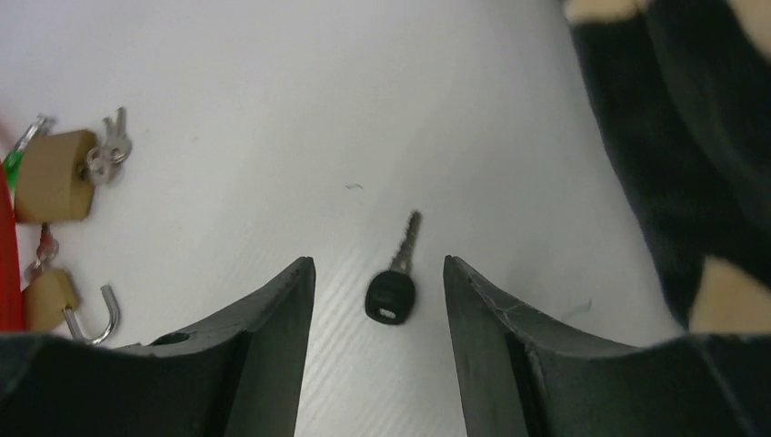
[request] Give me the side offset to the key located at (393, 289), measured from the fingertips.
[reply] Right by 0.7 centimeters
